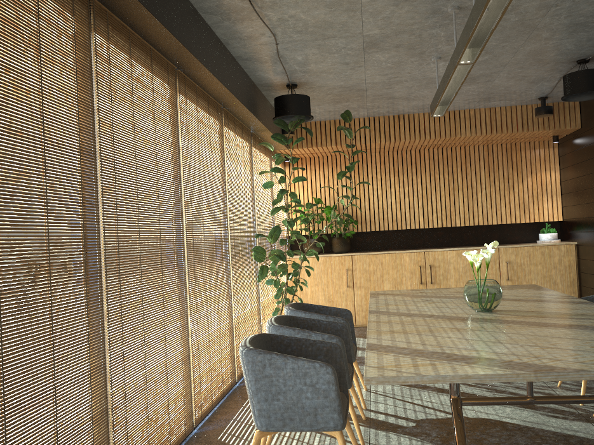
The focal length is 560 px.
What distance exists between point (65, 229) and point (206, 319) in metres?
2.49

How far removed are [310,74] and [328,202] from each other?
4.01 metres

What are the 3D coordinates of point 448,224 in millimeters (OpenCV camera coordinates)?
(2729, 34, 10075)

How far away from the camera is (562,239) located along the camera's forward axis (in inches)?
390

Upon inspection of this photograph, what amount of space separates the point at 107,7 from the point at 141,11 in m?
0.21

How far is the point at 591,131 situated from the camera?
27.3 ft

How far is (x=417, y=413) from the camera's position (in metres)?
4.86

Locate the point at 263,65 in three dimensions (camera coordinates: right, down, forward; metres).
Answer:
(-0.37, -1.72, 6.21)

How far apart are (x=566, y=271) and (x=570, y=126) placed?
7.77 ft

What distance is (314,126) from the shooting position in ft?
30.5

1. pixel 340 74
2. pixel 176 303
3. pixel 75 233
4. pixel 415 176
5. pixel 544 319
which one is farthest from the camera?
pixel 415 176

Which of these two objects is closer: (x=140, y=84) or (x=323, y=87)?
(x=140, y=84)

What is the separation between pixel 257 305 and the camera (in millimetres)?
7488

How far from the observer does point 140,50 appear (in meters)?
4.06

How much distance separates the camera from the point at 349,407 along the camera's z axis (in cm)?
427

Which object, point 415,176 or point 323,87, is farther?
point 415,176

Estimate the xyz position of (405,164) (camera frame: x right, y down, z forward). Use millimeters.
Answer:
(1962, -1050, 10205)

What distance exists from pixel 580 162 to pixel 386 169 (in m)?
3.18

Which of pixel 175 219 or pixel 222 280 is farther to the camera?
pixel 222 280

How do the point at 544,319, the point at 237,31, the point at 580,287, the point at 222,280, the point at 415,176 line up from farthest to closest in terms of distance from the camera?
the point at 415,176 > the point at 580,287 > the point at 222,280 > the point at 237,31 > the point at 544,319

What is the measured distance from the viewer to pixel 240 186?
270 inches

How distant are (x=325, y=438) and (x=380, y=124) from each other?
5.89 meters

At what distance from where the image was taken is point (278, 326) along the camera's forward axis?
4.32 meters
